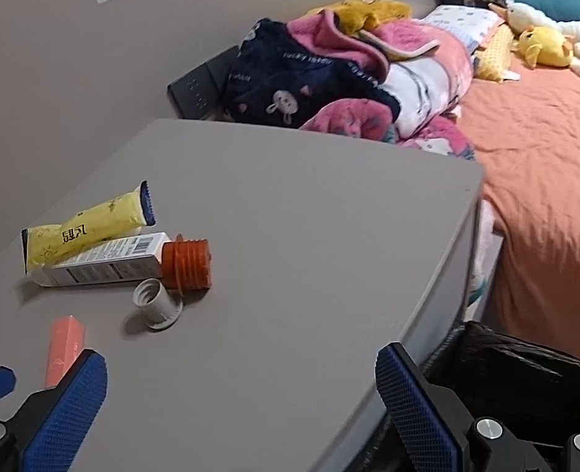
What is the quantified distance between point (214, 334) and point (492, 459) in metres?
0.201

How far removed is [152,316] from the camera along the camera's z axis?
24.7cm

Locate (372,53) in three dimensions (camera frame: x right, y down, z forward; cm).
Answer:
(13.0, -27.3, 51.7)

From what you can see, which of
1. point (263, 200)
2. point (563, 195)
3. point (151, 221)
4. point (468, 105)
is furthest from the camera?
point (468, 105)

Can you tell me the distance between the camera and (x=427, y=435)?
0.081 meters

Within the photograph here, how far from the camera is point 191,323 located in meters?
0.252

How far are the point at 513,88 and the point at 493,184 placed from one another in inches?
18.86

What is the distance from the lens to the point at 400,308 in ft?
0.720

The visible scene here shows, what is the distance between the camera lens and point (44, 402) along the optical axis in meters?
0.075

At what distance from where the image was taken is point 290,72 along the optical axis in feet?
1.794

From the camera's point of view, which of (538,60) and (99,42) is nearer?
(99,42)

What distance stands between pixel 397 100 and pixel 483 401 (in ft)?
1.401

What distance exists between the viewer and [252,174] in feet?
1.198

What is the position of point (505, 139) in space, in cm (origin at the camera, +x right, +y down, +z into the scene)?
(49.3, -21.7, 74.0)

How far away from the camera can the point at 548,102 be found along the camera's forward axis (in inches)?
31.94

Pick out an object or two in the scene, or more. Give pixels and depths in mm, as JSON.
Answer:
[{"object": "black trash bag", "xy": [546, 391], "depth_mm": 241}]

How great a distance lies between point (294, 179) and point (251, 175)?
47 millimetres

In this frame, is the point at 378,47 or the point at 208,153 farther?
the point at 378,47
